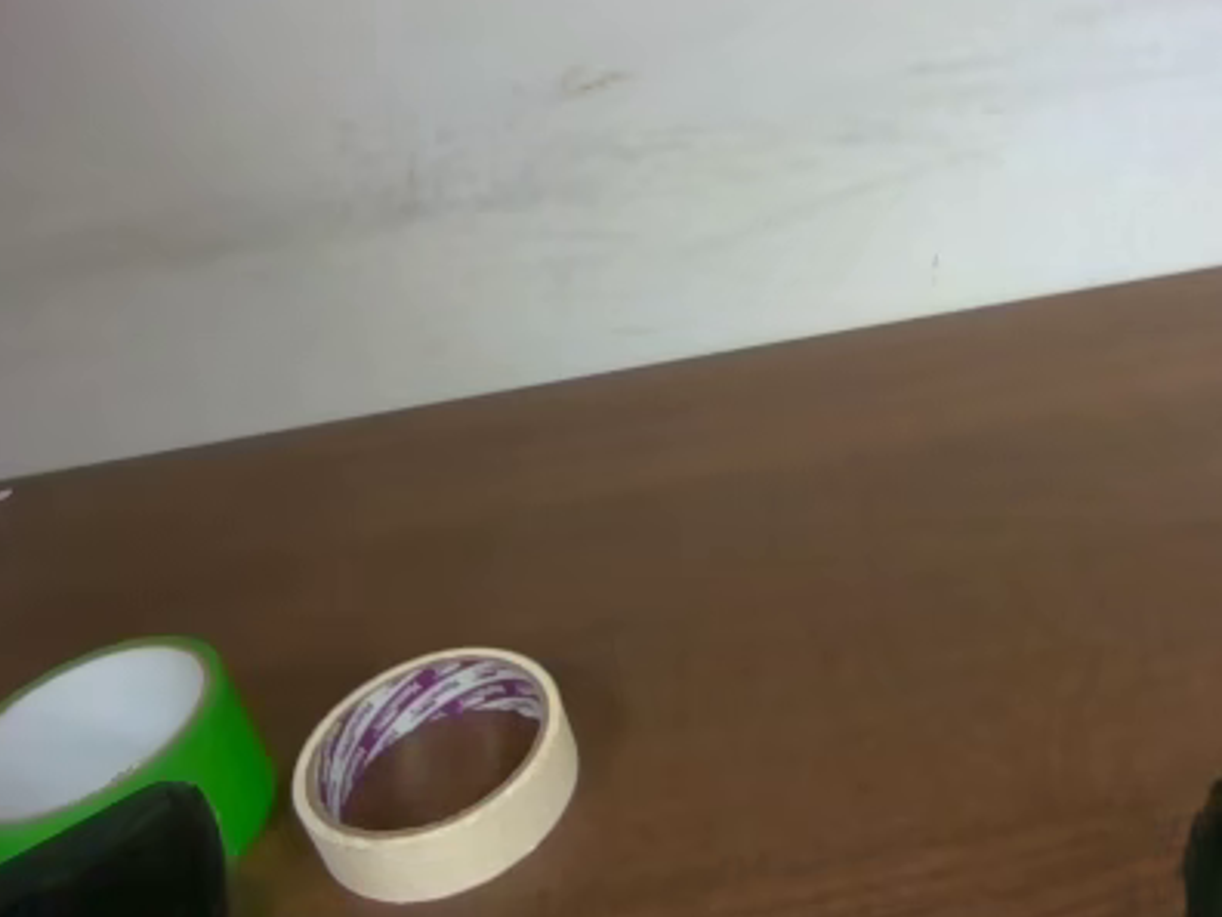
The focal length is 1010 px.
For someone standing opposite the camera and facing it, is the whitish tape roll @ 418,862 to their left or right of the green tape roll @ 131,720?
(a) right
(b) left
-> b
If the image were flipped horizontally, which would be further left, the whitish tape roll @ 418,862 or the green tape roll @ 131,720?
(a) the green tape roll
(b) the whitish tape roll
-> b
